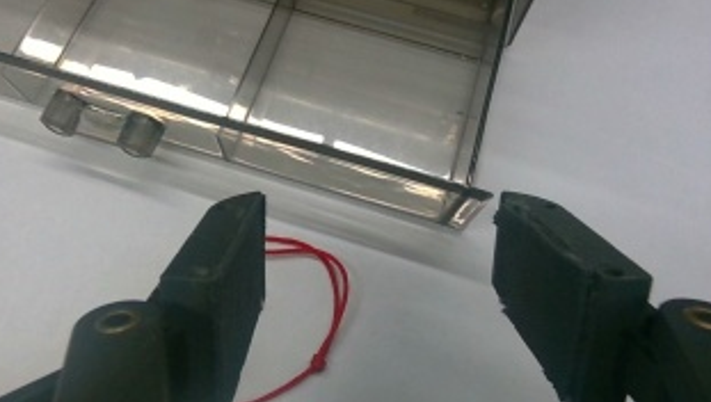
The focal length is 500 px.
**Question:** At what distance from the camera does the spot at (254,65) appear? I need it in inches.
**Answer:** 7.0 in

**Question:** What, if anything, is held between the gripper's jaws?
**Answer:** Nothing

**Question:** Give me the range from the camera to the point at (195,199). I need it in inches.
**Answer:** 6.1 in

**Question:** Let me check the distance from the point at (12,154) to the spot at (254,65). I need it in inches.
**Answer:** 3.4 in

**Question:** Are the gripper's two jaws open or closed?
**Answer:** Open

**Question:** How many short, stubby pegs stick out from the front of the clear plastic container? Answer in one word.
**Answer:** Two

